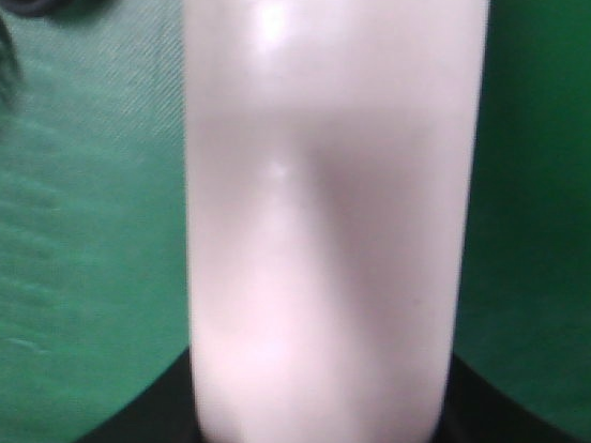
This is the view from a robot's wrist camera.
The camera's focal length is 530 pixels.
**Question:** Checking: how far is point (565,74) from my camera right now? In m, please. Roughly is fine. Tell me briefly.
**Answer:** Along the camera's viewing axis, point (565,74) is 0.16 meters out.

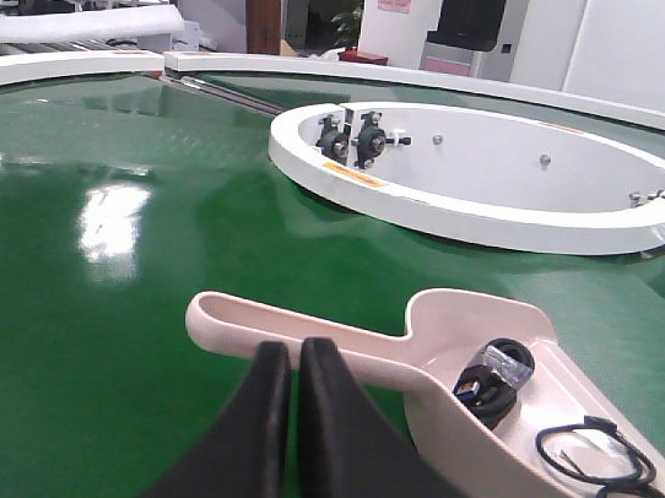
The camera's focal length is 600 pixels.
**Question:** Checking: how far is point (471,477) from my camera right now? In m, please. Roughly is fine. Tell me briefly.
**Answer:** Along the camera's viewing axis, point (471,477) is 0.29 meters out.

